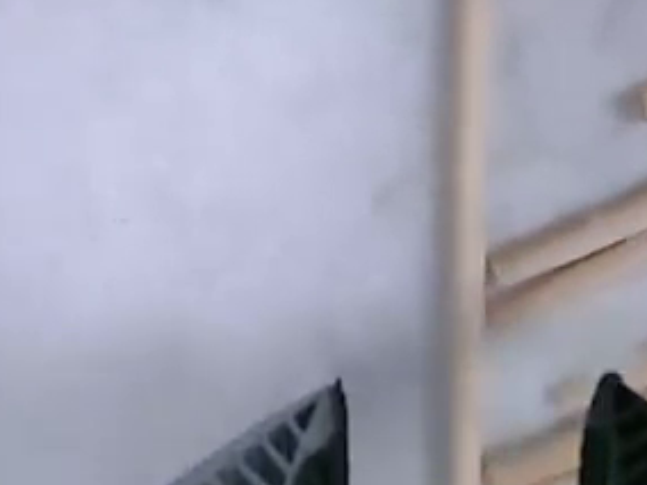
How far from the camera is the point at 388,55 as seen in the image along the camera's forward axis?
0.165 m

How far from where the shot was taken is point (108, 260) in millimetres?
177

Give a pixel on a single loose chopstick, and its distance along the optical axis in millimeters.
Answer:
[470,146], 163 millimeters

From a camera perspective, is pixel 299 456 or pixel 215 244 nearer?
pixel 299 456

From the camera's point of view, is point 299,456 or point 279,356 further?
point 279,356

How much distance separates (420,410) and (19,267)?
0.073 meters

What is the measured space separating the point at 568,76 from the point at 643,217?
25 millimetres

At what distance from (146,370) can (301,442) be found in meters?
0.064

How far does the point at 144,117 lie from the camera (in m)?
0.174

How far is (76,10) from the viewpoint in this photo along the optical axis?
17.6cm

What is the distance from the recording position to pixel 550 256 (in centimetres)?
16.1

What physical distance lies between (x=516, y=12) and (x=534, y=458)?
0.071 m

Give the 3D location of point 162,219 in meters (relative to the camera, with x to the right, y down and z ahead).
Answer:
(-0.027, -0.004, 0.175)

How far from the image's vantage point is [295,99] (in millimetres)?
169

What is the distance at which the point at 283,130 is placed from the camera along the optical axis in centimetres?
16.9

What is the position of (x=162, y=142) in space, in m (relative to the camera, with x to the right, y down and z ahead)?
(-0.027, -0.017, 0.174)

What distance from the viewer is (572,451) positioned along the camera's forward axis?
16.0 centimetres
